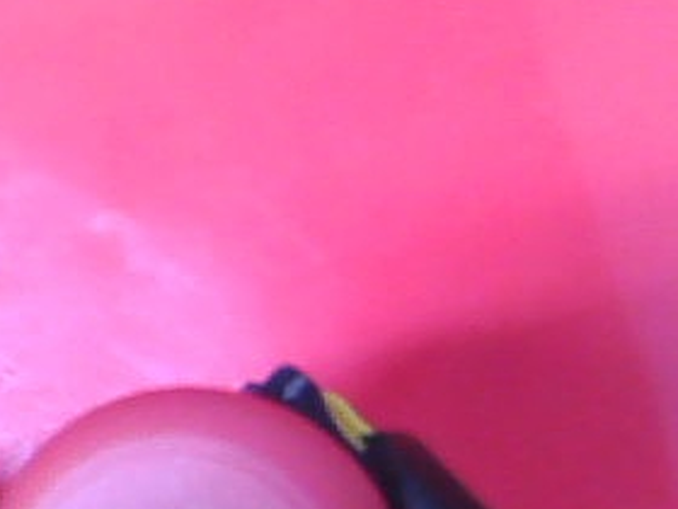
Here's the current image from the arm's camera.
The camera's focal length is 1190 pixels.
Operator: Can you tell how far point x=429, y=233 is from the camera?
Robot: 206 mm
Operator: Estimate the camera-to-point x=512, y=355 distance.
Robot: 203 mm
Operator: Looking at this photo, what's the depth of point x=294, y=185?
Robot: 206 mm
